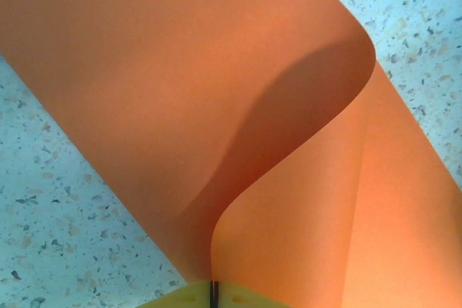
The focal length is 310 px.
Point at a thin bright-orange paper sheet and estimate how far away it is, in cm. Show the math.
Position in the image: (241, 119)
Edge pixels: (135, 217), (364, 32)
Apparent size = sqrt((364 - 135)**2 + (217 - 32)**2) = 294 px
Actual size ~ 9.6 cm
Depth = focal length * actual size / apparent size = 310 * 9.6 / 294 = 10.1 cm
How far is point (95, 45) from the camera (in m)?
0.097
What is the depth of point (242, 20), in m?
0.098
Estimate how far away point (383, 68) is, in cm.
10.2
